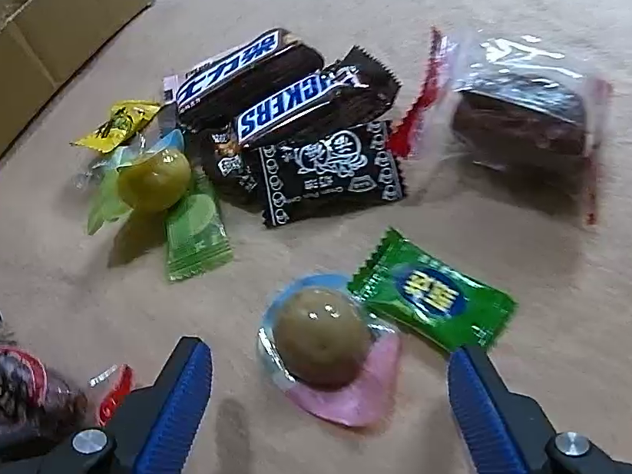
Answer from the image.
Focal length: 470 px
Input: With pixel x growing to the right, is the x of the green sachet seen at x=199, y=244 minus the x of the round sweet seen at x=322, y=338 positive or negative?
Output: negative
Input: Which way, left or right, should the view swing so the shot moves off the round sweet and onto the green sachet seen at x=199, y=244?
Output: left
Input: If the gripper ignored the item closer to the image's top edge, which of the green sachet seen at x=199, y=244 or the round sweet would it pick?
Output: the round sweet
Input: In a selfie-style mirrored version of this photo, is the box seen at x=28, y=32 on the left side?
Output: no
